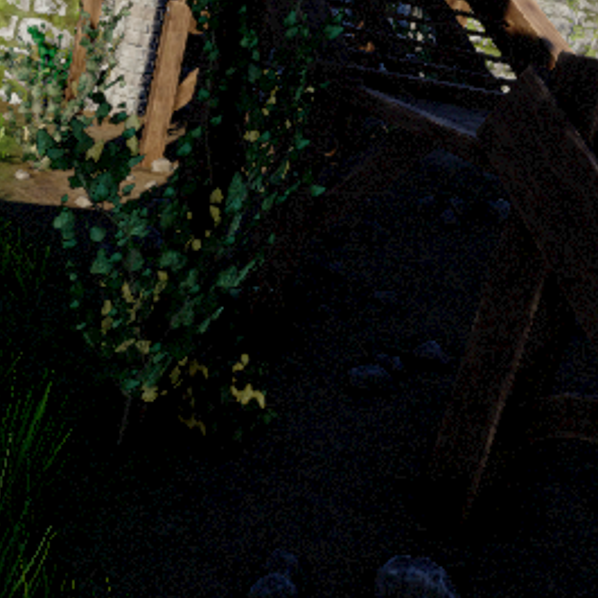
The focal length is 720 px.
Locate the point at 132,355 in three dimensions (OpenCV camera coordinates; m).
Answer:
(-1.01, 0.31, 4.35)

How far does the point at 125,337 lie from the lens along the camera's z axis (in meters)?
4.26

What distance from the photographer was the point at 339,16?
4.10m

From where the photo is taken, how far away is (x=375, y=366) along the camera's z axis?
6091mm

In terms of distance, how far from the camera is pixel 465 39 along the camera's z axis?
7596 millimetres

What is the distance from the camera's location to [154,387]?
4.61m

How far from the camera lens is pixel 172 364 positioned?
4729 mm

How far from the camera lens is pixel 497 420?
13.5ft

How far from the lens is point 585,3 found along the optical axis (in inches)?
1171

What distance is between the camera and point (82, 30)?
29.0 ft
